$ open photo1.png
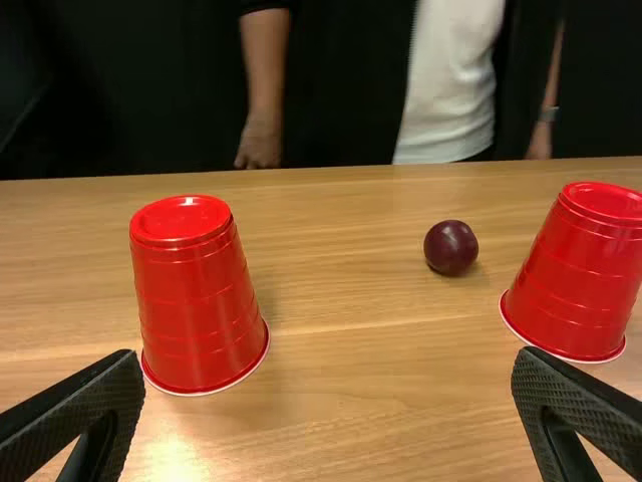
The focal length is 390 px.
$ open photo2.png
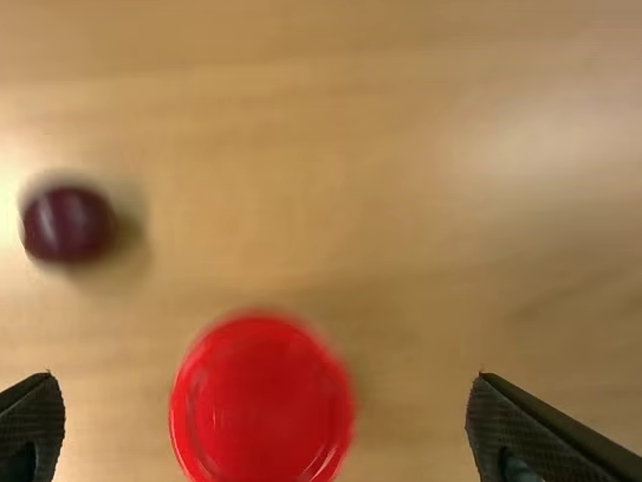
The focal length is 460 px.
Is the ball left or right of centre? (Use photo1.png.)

Right.

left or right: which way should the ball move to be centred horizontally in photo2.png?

Right.

